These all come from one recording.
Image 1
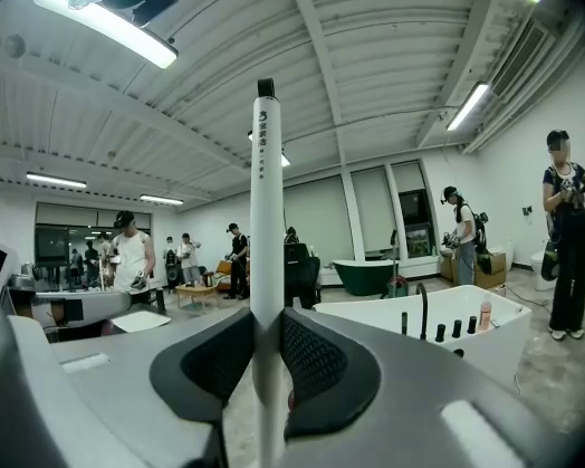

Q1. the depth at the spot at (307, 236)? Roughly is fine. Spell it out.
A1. Three hundred ninety centimetres.

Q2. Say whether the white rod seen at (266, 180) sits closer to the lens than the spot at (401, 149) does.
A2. Yes.

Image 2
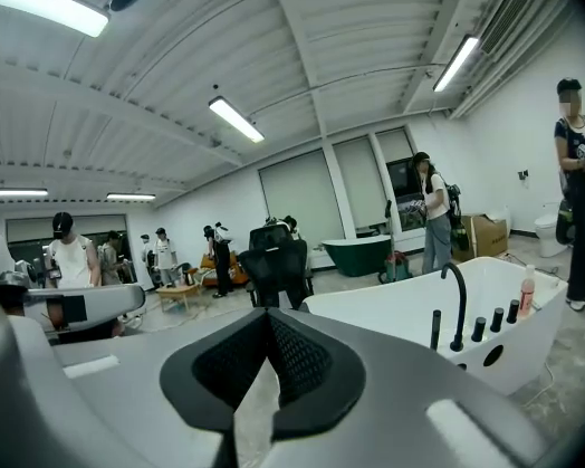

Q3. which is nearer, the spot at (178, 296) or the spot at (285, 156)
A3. The spot at (178, 296).

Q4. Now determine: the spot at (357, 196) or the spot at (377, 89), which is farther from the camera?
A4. The spot at (357, 196).

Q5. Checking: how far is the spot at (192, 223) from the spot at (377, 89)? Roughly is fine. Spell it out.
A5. Five hundred one centimetres.

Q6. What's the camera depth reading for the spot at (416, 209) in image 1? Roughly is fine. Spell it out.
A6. Three hundred twenty-seven centimetres.

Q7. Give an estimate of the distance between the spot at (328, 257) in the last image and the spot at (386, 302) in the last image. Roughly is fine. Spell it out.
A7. Two hundred forty-four centimetres.

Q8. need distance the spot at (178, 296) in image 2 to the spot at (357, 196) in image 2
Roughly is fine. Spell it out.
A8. Three hundred seventy-one centimetres.

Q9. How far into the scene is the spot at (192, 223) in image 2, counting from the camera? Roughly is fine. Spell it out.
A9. Four hundred six centimetres.

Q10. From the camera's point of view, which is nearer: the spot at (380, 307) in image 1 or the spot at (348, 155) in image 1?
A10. The spot at (380, 307) in image 1.

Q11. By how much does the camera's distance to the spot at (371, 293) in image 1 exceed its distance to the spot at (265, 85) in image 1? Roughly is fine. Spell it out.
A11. Two hundred seventy-four centimetres.

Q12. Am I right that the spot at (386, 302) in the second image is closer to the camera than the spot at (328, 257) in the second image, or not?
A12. Yes.

